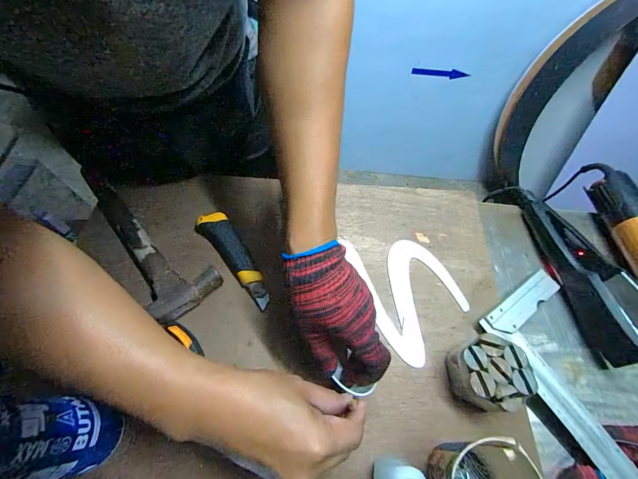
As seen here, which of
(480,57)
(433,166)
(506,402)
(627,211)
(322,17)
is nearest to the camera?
(322,17)

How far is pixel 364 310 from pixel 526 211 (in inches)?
14.83

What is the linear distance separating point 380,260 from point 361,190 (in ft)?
0.421

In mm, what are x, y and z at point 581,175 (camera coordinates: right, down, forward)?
(488, -119, 536)

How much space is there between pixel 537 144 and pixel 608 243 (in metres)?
0.745

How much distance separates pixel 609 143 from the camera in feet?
2.816

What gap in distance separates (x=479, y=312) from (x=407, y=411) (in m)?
0.158

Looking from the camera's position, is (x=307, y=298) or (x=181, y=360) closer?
(x=181, y=360)

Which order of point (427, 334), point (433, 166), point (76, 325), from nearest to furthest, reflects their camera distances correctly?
point (76, 325) < point (427, 334) < point (433, 166)

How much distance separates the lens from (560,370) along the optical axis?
0.365 metres

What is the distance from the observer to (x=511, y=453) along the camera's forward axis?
23.5 centimetres

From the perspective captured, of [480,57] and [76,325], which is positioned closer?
[76,325]

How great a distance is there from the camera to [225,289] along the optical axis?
1.270 ft

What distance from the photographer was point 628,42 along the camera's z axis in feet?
2.680

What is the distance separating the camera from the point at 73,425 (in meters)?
0.245

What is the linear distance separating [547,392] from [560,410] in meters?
0.021

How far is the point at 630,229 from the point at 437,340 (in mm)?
345

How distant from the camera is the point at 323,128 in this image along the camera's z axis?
281 millimetres

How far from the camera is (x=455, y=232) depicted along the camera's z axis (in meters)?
0.444

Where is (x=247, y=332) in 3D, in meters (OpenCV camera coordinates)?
(-0.090, 0.118, 0.364)

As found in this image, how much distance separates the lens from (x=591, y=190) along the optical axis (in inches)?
19.44

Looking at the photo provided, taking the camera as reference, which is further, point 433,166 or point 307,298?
point 433,166

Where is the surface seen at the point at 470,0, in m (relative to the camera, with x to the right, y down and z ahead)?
(0.606, -0.956, 1.154)
